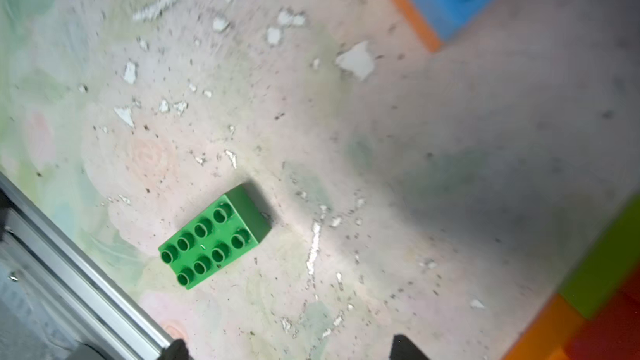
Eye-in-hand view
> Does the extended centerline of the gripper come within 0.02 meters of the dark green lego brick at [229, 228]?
No
